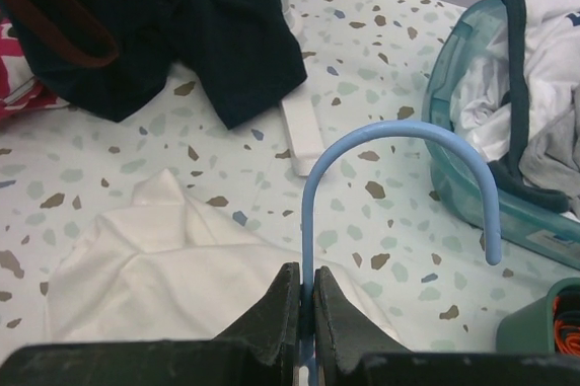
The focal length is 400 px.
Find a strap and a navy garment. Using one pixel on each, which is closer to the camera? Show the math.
Strap: pixel (38, 26), depth ≈ 25.0 cm
Navy garment: pixel (101, 40), depth ≈ 28.0 cm
Depths: 25.0 < 28.0
Closer: strap
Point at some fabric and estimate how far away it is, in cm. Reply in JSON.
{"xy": [162, 267], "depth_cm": 28.4}
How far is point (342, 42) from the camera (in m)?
0.453
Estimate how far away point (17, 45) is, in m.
0.338
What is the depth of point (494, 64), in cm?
38.0
